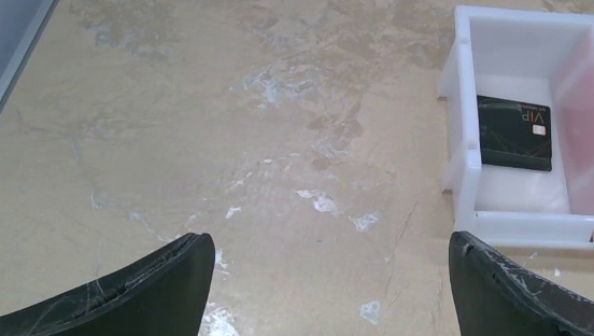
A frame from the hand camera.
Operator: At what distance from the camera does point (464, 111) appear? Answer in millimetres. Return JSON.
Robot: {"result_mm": 315}
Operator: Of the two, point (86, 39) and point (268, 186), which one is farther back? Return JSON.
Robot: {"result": "point (86, 39)"}
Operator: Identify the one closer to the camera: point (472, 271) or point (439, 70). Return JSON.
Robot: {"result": "point (472, 271)"}
